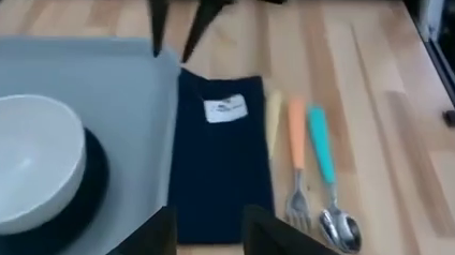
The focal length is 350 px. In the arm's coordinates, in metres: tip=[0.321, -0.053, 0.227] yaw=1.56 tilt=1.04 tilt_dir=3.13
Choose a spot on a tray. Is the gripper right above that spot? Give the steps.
Tray: at (126, 84)
Where the gripper would land: below the image
Error right in the image ~ -0.091 m
Error up in the image ~ 0.340 m
Image right, in the arm's axes = (cos(yaw), sin(yaw)) = (cos(1.56), sin(1.56)) = (0.011, 1.000)
Image up, in the arm's axes = (-sin(yaw), cos(yaw)) = (-1.000, 0.011)
Move = error right * image right + error up * image up = -0.091 * (0.011, 1.000) + 0.340 * (-1.000, 0.011) = (-0.341, -0.087) m
Goal = tip + move = (0.321, -0.053) + (-0.341, -0.087) = (-0.020, -0.140) m
Length of the move = sqrt((-0.341)**2 + (-0.087)**2) = 0.352 m
Lined up (within 0.02 m)? 0.352 >= 0.02, so no
